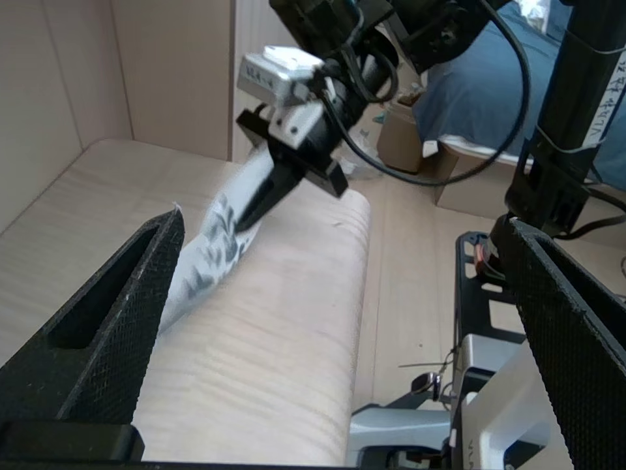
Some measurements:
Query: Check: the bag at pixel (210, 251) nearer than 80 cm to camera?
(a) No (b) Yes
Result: (b) Yes
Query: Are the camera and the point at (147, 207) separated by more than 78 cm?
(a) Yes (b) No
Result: (b) No
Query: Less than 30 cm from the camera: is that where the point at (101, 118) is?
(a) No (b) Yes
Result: (a) No
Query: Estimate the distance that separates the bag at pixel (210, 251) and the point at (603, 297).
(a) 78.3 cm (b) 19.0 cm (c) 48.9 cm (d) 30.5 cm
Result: (d) 30.5 cm
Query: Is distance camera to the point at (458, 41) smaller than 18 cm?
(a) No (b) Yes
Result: (a) No
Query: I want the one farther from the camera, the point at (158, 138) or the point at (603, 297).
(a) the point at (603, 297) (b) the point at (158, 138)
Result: (b) the point at (158, 138)
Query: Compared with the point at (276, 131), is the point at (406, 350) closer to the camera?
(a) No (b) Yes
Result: (a) No
